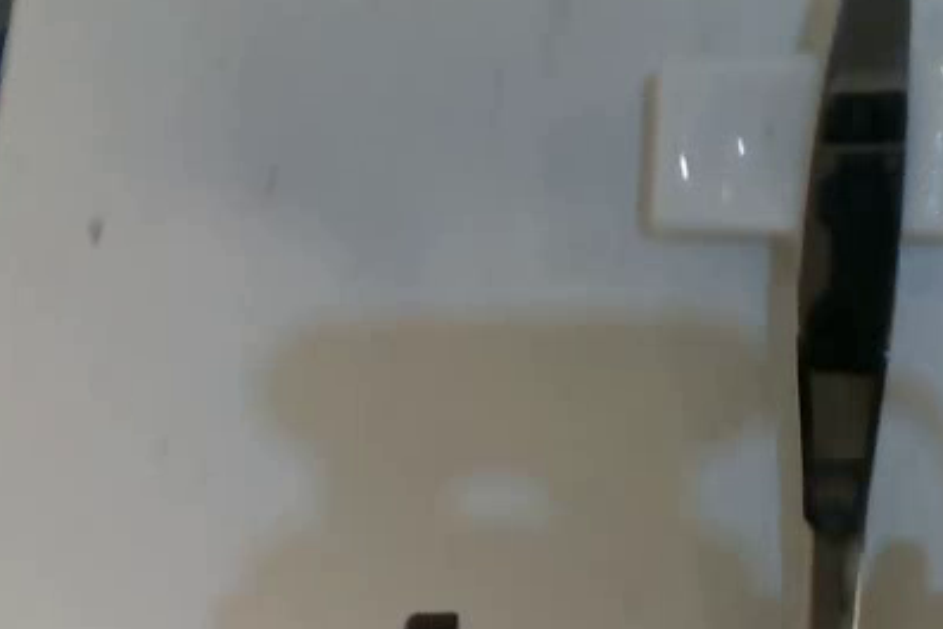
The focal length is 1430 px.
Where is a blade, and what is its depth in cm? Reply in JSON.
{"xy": [872, 39], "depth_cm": 25.4}
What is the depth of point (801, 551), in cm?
27.9
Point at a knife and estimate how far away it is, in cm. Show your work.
Position in the image: (851, 240)
Endpoints: (800, 356), (885, 362)
Size in the image = sqrt((885 - 800)^2 + (362 - 356)^2) = 85 px
Real size ≈ 1.5 cm
Distance = focal length * real size / size in the image = 1430 * 1.5 / 85 = 25.2 cm
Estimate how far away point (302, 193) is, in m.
0.295
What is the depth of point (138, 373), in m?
0.306
